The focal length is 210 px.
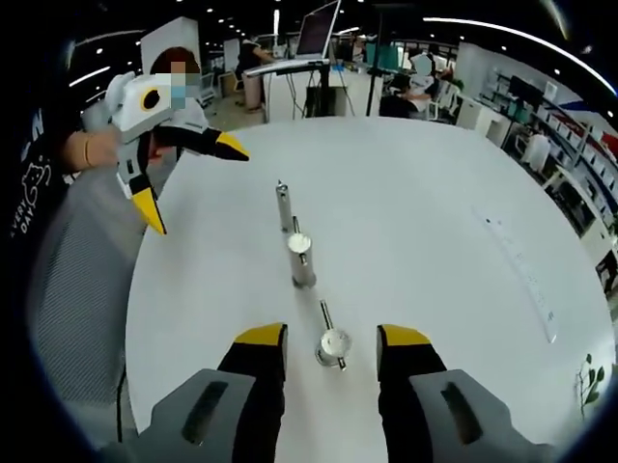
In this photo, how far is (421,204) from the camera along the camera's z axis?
296mm

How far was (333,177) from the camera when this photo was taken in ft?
1.081

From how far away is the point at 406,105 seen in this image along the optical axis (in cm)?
185.1

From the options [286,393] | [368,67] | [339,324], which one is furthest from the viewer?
[368,67]

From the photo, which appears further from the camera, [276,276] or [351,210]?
[351,210]

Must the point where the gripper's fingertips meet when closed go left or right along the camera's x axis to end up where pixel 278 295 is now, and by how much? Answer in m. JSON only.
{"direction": "left", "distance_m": 0.048}

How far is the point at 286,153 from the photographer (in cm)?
38.2

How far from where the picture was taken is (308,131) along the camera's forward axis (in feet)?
1.503

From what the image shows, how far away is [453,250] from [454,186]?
0.174 m

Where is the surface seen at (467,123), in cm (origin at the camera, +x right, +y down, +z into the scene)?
(228.3, -174.9, 222.4)

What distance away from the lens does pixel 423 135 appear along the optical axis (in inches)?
19.62

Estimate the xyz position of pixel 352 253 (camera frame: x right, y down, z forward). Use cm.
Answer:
(3.6, 2.0, 23.5)

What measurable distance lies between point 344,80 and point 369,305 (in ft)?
6.858

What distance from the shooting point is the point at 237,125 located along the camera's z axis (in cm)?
244.3

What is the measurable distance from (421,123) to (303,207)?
595mm

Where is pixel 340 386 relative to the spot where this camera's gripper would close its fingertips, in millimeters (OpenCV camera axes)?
(12, 70, 18)

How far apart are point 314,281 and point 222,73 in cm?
485.7

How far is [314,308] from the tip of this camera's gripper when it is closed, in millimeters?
69

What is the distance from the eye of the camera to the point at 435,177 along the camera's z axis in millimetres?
352

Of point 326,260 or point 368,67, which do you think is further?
point 368,67

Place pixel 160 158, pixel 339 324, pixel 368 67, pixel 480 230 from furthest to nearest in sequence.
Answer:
1. pixel 368 67
2. pixel 480 230
3. pixel 160 158
4. pixel 339 324

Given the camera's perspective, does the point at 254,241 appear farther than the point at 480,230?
No

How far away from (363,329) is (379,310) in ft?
0.088

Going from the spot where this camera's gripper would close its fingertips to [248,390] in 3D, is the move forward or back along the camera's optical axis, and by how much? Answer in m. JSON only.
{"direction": "back", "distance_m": 0.073}

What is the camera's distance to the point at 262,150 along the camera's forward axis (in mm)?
395

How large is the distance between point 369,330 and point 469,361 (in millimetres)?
126

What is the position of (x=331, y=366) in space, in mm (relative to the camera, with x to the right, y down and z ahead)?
(9, 116, 156)
